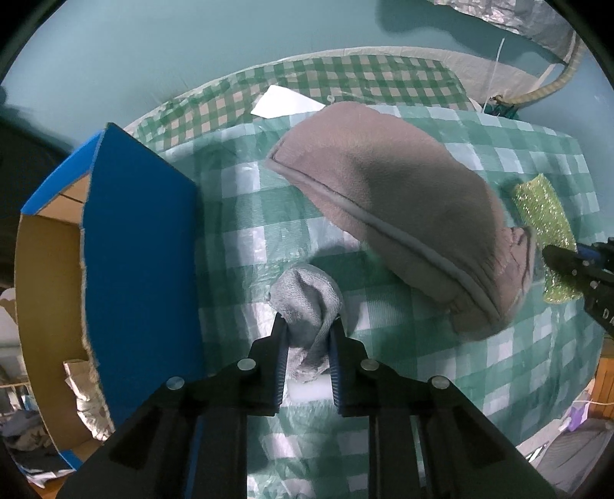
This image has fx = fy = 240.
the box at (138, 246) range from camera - 11 centimeters
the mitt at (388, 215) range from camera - 13 centimeters
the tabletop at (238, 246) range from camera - 18 centimeters
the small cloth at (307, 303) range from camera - 10 centimeters
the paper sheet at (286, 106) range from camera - 54 centimeters
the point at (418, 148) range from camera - 13 centimeters
